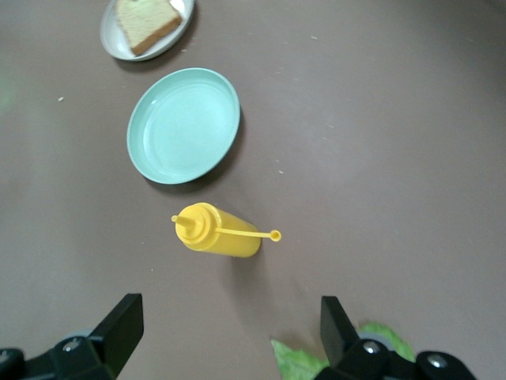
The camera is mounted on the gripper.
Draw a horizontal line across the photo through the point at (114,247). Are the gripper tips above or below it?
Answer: Below
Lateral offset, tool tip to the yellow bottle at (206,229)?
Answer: Left by 33 millimeters
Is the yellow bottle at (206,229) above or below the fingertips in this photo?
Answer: Above
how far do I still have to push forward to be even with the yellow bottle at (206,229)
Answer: 122 millimeters
